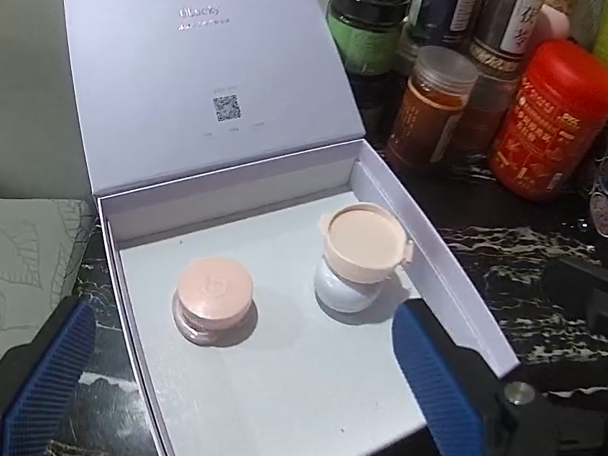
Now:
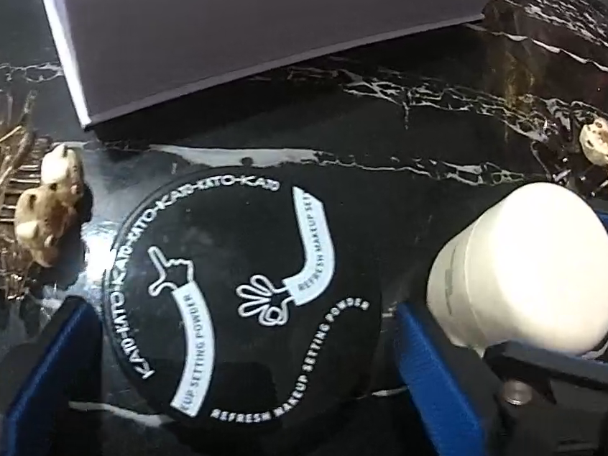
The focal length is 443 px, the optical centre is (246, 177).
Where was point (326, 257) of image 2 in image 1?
out of view
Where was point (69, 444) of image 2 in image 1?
out of view
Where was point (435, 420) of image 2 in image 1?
on the gripper
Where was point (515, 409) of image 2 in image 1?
on the gripper
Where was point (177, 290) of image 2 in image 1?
out of view
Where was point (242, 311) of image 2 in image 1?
out of view
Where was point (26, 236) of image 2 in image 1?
out of view
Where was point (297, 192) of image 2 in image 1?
out of view
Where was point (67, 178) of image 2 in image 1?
out of view
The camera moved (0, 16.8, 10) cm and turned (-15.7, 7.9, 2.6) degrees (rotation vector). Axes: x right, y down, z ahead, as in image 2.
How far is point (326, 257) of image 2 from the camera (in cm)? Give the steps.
In image 1: out of view, so can't triangulate
Estimated depth ≈ 10.6 cm
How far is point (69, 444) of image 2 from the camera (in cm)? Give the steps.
In image 1: out of view, so can't triangulate
Estimated depth ≈ 10.2 cm
